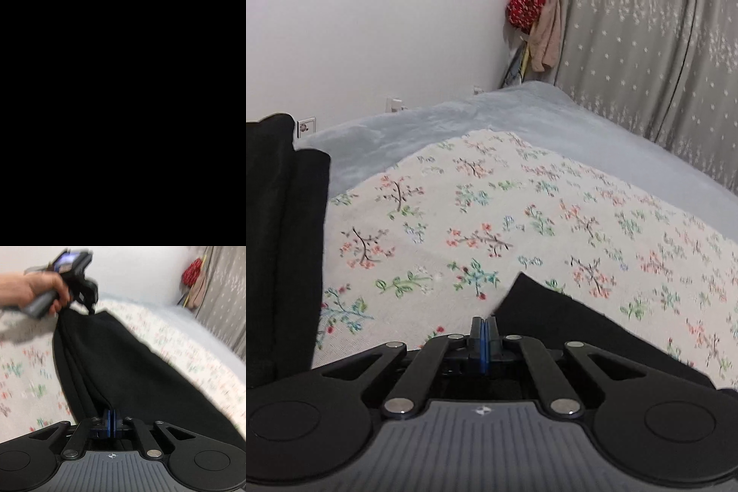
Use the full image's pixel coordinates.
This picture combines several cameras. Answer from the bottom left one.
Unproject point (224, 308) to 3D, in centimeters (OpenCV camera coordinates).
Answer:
(157.7, -95.6, 161.8)

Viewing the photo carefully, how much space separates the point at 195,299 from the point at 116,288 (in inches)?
53.21

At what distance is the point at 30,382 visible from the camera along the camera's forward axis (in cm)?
17.8

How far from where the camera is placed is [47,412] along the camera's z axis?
155 millimetres

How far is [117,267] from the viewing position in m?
1.216

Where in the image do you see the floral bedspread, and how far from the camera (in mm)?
(17, 369), 184 mm

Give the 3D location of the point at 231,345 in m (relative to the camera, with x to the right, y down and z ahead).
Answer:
(1.654, -0.377, 1.658)

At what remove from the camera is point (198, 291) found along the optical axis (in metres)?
1.804

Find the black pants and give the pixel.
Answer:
[131, 369]

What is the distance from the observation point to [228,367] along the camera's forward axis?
1.862 ft

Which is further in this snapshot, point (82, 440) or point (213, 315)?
point (213, 315)

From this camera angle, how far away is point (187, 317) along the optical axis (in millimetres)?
1149

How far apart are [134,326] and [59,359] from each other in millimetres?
341

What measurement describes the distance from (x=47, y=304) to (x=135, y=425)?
9.59 inches

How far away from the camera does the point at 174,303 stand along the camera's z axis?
7.159 ft

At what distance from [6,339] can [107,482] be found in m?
0.332

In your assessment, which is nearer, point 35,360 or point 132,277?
point 35,360

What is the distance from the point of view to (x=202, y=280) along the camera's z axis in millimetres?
1680

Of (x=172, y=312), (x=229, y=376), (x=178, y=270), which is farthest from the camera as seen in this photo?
(x=178, y=270)
